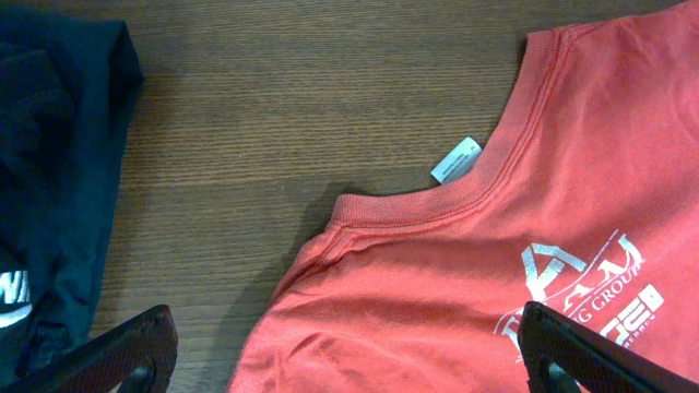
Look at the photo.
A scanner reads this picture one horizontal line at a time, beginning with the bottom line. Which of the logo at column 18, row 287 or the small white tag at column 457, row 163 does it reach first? The logo.
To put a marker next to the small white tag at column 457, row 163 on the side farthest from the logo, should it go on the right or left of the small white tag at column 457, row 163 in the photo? Right.
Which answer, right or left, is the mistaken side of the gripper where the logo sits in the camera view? Right.
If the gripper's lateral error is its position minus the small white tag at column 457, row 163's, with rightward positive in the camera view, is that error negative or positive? Negative.
